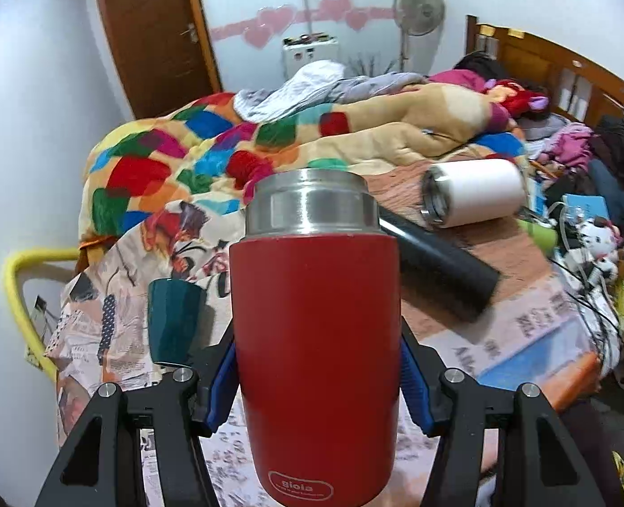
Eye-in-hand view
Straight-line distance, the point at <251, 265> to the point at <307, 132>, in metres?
Approximately 0.695 m.

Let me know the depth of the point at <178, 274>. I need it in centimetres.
About 44.3 cm from the camera.

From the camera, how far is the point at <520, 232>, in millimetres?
321 mm.

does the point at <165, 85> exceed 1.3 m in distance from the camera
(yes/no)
yes

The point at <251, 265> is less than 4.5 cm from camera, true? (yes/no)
no

